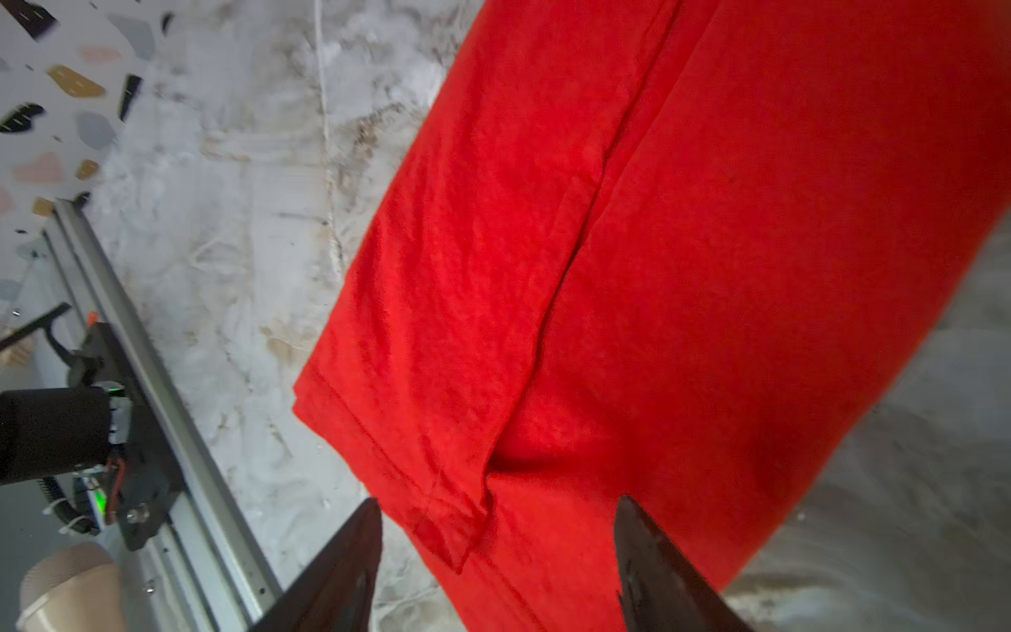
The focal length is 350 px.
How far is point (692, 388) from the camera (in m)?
0.145
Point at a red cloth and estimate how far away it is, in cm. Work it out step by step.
Position in the image: (696, 198)
Edge pixels: (419, 132), (873, 401)
Apparent span = √((873 − 419)² + (401 − 132)²) = 528 px
Actual span ≈ 22.8 cm
Depth = focal length × actual span ÷ apparent span = 350 × 22.8 ÷ 528 = 15.1 cm
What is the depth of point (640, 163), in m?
0.161
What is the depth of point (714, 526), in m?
0.135
